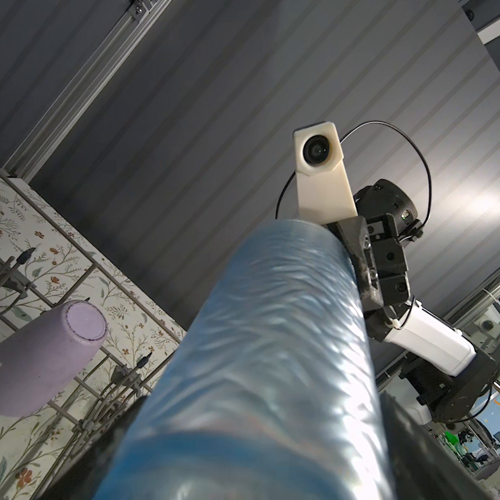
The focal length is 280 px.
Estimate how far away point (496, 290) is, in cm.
74.0
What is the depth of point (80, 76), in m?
0.588
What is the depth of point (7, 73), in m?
0.463
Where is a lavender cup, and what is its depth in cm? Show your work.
Location: (36, 360)
Endpoints: (19, 329), (64, 387)
Span in pixels = sqrt((64 - 19)^2 + (387 - 329)^2) = 73 px
Physical span: about 7.0 cm
Depth = focal length * physical span / span in pixels = 280 * 7.0 / 73 = 26.8 cm
